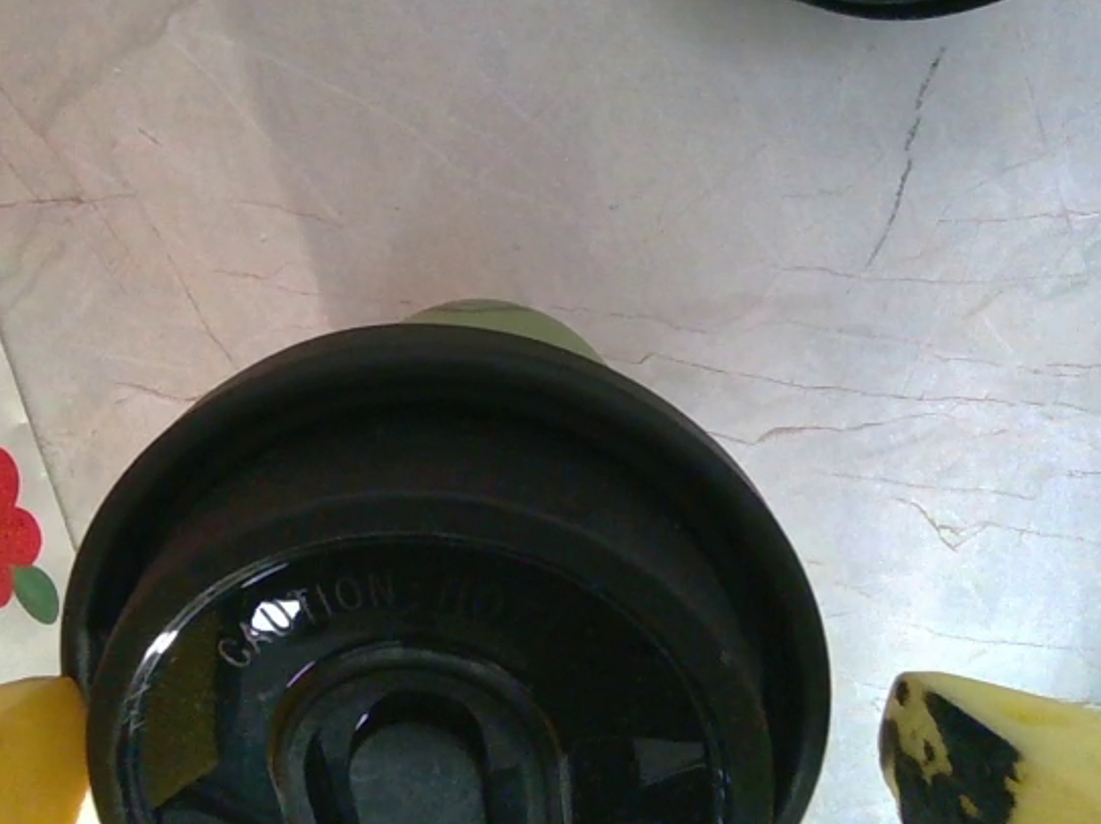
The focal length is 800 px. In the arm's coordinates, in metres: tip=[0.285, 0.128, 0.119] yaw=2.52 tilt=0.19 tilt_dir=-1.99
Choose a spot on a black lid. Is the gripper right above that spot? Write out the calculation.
Black lid: pixel (436, 621)
Where the gripper would land: (483, 717)
Gap right in the image ≈ -0.003 m
Gap up in the image ≈ 0.020 m
Image right, in the arm's axes = (cos(yaw), sin(yaw)) = (cos(2.52), sin(2.52)) = (-0.813, 0.582)
Image up, in the arm's axes = (-sin(yaw), cos(yaw)) = (-0.582, -0.813)
Move = gap right × image right + gap up × image up = -0.003 × (-0.813, 0.582) + 0.020 × (-0.582, -0.813) = (-0.009, -0.018) m
Target = tip + move = (0.285, 0.128) + (-0.009, -0.018) = (0.276, 0.110) m
Length of the move = √((-0.009)² + (-0.018)²) = 0.02012 m
Lined up (within 0.02 m)? 0.02012 ≥ 0.02, so no
